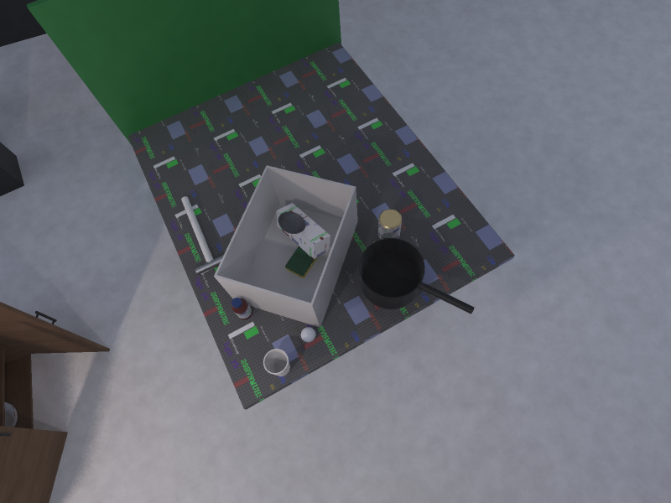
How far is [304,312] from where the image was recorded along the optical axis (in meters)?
1.287

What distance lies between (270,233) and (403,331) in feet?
2.996

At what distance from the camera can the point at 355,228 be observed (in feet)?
5.032

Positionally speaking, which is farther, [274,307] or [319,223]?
[319,223]

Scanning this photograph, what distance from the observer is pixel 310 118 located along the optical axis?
176.6 centimetres

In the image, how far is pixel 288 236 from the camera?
5.049 ft

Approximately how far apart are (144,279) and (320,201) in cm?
131.7

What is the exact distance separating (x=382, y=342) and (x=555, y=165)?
4.604 feet

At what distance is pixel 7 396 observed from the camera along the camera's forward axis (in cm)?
210.5

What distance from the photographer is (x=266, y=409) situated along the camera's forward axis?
2007mm

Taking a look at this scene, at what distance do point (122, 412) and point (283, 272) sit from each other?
1203 millimetres

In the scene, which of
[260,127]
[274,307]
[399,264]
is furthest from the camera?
[260,127]

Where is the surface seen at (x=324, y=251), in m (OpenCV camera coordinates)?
(-0.037, 0.001, 1.455)

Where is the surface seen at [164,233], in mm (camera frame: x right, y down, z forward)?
(-949, -100, 2447)

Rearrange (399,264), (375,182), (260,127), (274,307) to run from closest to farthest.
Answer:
(274,307), (399,264), (375,182), (260,127)

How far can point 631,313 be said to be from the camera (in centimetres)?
207.6

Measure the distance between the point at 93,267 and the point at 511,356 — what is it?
7.183ft

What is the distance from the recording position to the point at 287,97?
71.79 inches

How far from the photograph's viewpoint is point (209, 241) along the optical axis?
1.556m

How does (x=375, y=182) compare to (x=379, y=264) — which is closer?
(x=379, y=264)

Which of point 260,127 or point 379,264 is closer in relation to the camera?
point 379,264

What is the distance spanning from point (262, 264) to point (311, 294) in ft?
0.677

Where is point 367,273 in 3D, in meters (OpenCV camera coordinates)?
(0.107, 0.074, 1.457)
